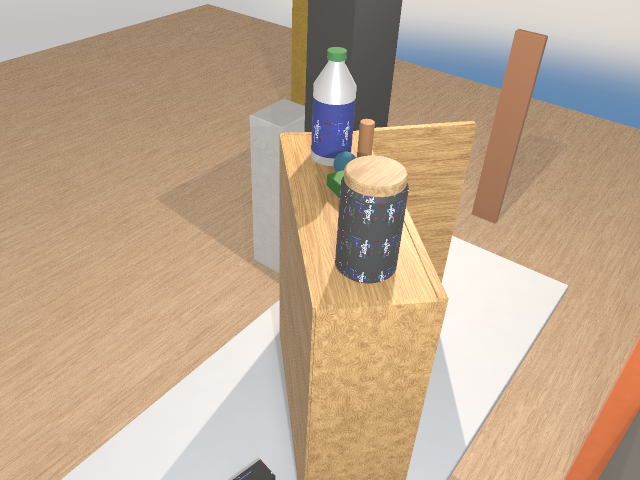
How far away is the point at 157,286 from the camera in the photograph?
2784 mm

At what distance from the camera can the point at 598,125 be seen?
14.401 feet

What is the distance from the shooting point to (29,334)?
8.239ft

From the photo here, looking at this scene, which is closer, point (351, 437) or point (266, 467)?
point (351, 437)

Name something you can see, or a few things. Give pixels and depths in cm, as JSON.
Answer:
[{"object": "cylinder", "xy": [365, 137], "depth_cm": 97.7}]

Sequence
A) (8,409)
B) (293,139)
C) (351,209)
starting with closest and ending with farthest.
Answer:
(351,209) → (293,139) → (8,409)

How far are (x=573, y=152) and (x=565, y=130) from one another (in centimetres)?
33.8

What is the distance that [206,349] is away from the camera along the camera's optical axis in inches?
97.87

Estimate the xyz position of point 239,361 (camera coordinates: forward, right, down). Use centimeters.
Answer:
(132.3, -18.0, 27.2)

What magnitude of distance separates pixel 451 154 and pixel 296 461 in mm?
668

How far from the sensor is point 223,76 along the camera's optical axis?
190.18 inches

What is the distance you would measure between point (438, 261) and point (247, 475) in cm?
62.7

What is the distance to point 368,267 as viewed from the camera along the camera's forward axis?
2.440 feet

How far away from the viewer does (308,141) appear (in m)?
1.07

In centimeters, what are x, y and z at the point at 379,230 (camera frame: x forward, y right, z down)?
(70.9, 7.1, -1.1)

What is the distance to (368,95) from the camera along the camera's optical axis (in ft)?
7.05

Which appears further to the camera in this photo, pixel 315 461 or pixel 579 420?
pixel 579 420

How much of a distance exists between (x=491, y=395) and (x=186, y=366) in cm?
146.6
